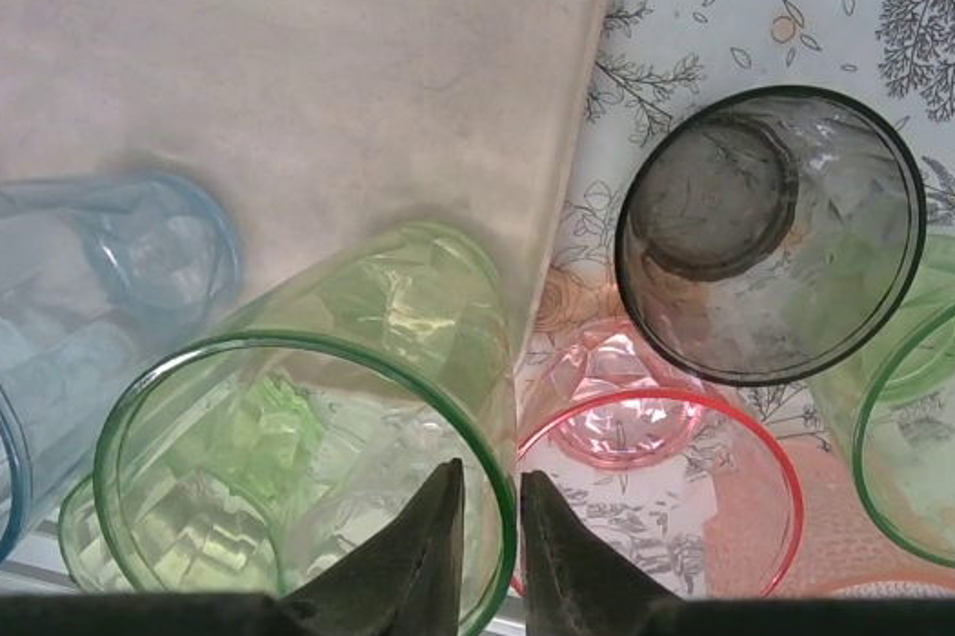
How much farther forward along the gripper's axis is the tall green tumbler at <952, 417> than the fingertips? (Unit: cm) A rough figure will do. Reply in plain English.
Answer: The approach depth from the fingertips to the tall green tumbler at <952, 417> is about 8 cm.
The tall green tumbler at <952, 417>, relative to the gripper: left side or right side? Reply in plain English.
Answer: Measured against the claw, the tall green tumbler at <952, 417> lies right.
